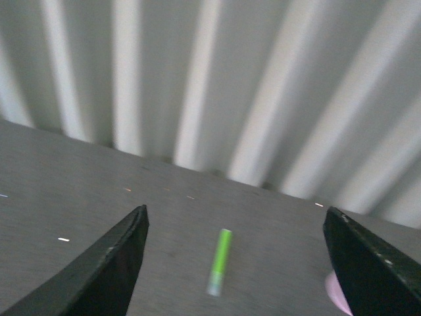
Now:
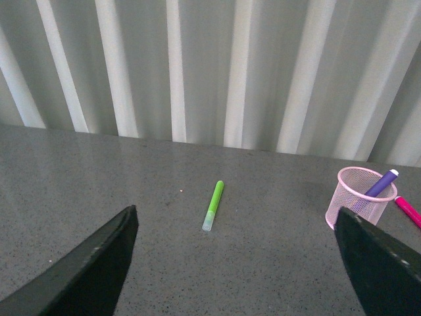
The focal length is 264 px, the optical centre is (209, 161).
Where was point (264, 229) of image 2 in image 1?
[270, 298]
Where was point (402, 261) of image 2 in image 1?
on the gripper
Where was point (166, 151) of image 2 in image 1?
[168, 178]
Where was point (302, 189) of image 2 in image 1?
[307, 246]
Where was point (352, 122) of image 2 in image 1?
[362, 178]
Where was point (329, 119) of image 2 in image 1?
[339, 170]
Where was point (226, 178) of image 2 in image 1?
[232, 224]
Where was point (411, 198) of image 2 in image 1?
hidden
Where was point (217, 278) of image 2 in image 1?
out of view
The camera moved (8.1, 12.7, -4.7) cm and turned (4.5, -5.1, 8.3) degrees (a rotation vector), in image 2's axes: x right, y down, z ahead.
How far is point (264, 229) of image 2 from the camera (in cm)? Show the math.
Match in image 1: (270, 298)
Lens distortion: small
Corrected for the turn = (270, 298) rotated by (-4.5, 5.1, -8.3) degrees = (321, 317)
Shift in y = 317 - 229 = 88 px
Pixels from centre = 317 - 161 = 156 px
Depth = (focal length · move down - pixels from centre · move ahead) / shift = (264 · 12.7 - 156 · (-4.7)) / 88 = (3352.8 - (-733.2)) / 88 = 4086 / 88 = 46.4 cm
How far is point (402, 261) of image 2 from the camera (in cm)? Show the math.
Match in image 1: it moves with the camera, so can't triangulate
Depth ≈ 7.0 cm
